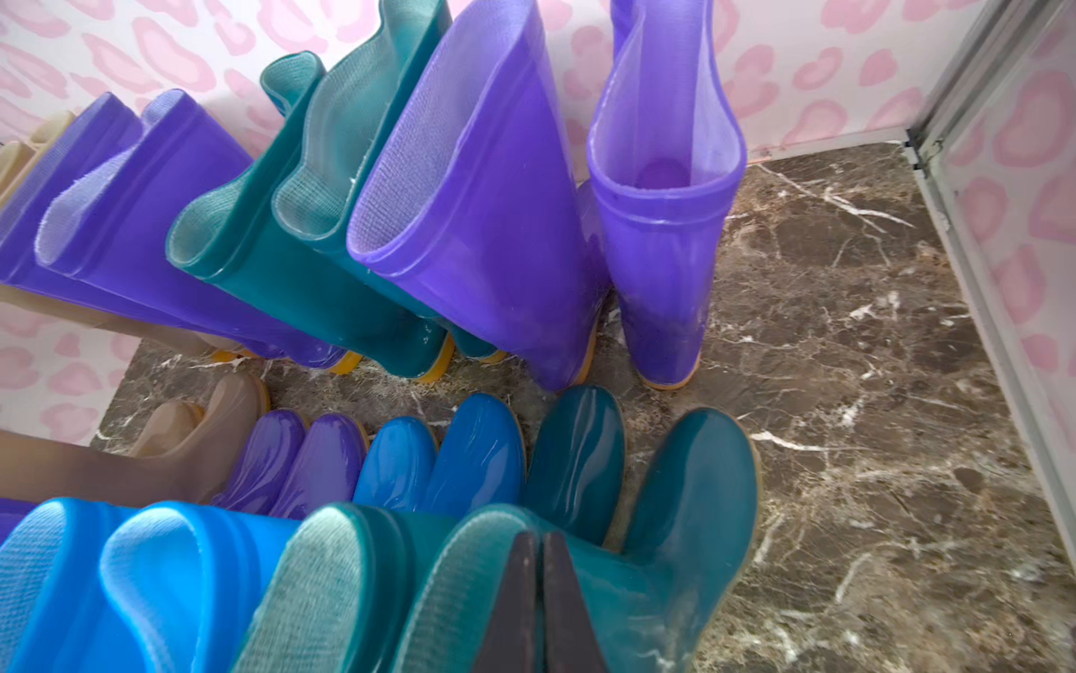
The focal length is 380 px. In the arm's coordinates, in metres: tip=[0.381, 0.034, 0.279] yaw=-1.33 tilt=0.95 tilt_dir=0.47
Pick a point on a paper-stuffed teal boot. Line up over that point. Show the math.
Paper-stuffed teal boot: at (230, 244)
Going straight down, the gripper lands at: (629, 541)
Offset right in the picture ≈ -0.181 m
Offset up in the picture ≈ 0.138 m
Picture right, in the arm's axes = (cos(yaw), sin(yaw)) = (cos(-1.33), sin(-1.33)) = (0.238, -0.971)
Picture up, in the arm's axes = (-sin(yaw), cos(yaw)) = (0.971, 0.238)
Move = offset right * picture right + offset up * picture up = -0.181 * (0.238, -0.971) + 0.138 * (0.971, 0.238) = (0.091, 0.209) m
Goal = tip + move = (0.381, 0.034) + (0.091, 0.209) = (0.472, 0.243) m
Length of the move = sqrt(0.091^2 + 0.209^2) = 0.228 m
Lined up before the move (within 0.02 m)? 0.228 >= 0.02, so no
